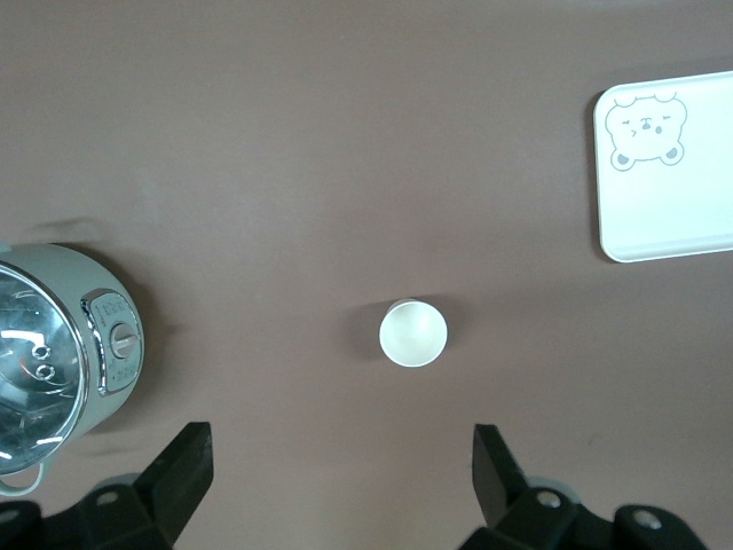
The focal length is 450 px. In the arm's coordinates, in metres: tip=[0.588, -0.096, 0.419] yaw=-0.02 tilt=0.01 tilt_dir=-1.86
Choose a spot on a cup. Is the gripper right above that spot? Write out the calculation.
Cup: at (414, 331)
Where the gripper would land: (363, 296)
Offset right in the picture ≈ 0.062 m
Offset up in the picture ≈ -0.037 m
Picture right, in the arm's axes = (cos(yaw), sin(yaw)) = (cos(-0.02), sin(-0.02)) = (1.000, -0.020)
Picture up, in the arm's axes = (-sin(yaw), cos(yaw)) = (0.020, 1.000)
Move = offset right * picture right + offset up * picture up = 0.062 * (1.000, -0.020) + (-0.037) * (0.020, 1.000) = (0.061, -0.038) m
Goal = tip + move = (0.588, -0.096) + (0.061, -0.038) = (0.649, -0.134) m
Length of the move = sqrt(0.061^2 + (-0.038)^2) = 0.072 m
Lined up (within 0.02 m)? 0.072 >= 0.02, so no
